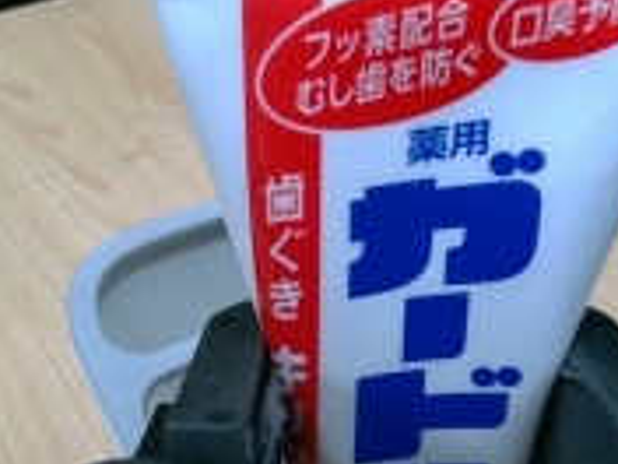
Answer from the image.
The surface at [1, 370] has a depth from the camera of 11.1 inches.
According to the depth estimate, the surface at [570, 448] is 3.1 inches from the camera.
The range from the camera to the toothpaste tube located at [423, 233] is 2.7 inches.
